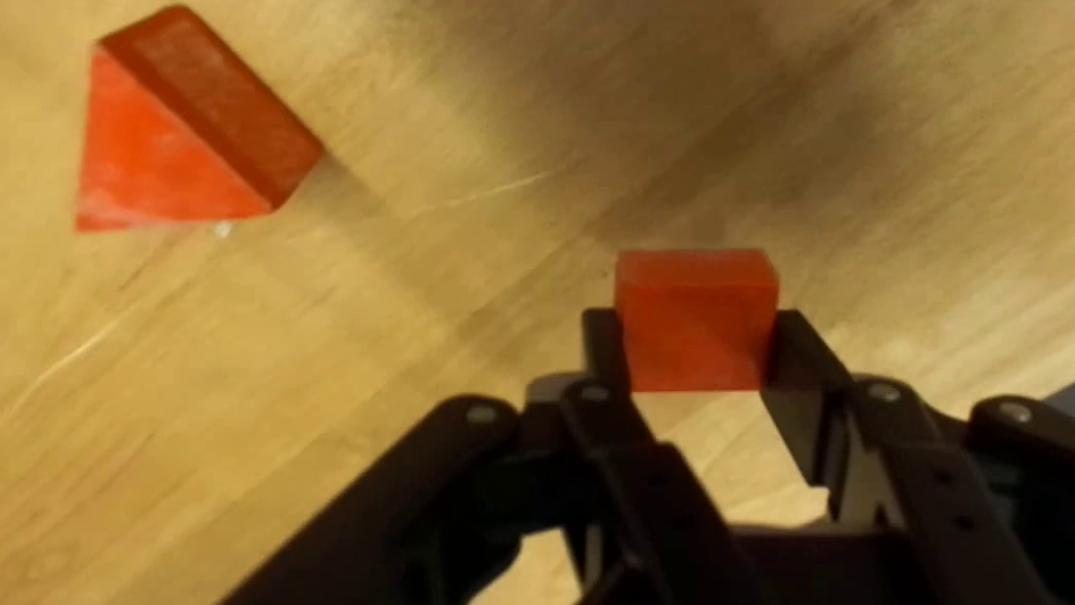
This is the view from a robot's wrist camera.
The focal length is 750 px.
the red wedge at column 192, row 136 to the red block at column 697, row 335 dist - 11.3 cm.
grip width for the red wedge - 4.7 cm.
